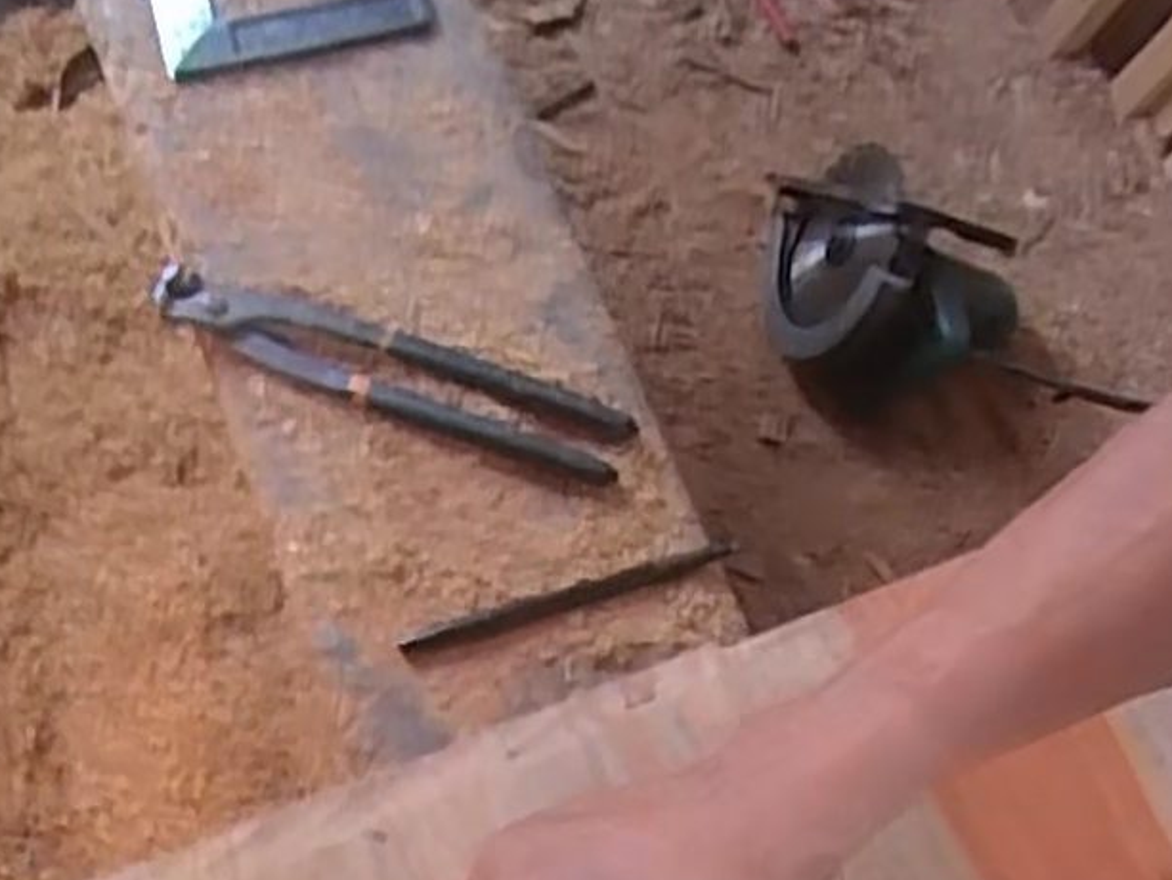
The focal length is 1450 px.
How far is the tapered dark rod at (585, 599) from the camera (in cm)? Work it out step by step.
Edge pixels: (399, 651), (732, 547)
Actual size ≈ 15.1 cm
Size in the image = √((732 - 399)² + (651 - 547)²) = 349 px
Distance from the camera = focal length · actual size / size in the image = 1450 · 15.1 / 349 = 62.7 cm
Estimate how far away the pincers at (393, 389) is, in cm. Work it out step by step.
Edge pixels: (151, 282), (622, 445)
Actual size ≈ 22.3 cm
Size in the image = √((622 - 151)² + (445 - 282)²) = 498 px
Distance from the camera = focal length · actual size / size in the image = 1450 · 22.3 / 498 = 64.9 cm
